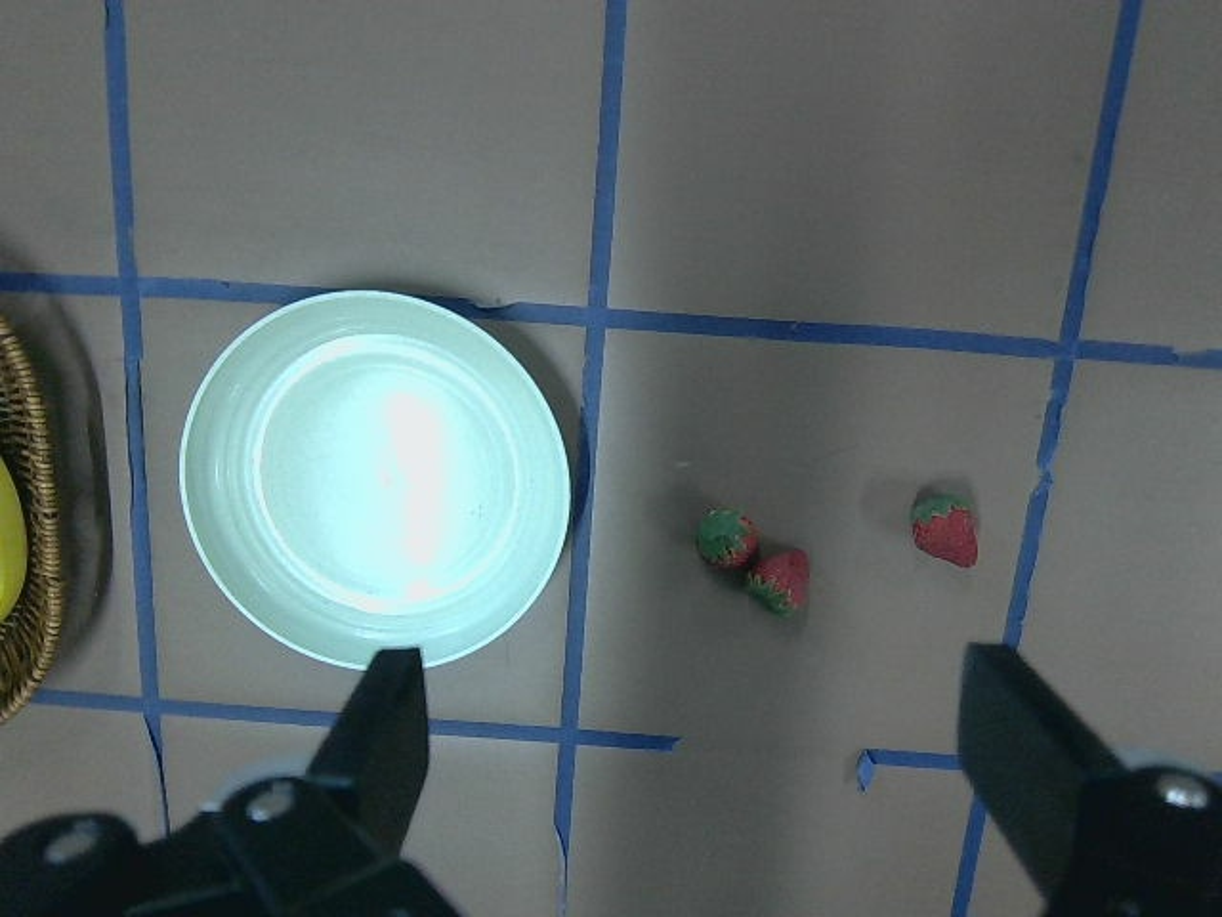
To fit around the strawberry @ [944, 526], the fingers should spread 2.9 centimeters.
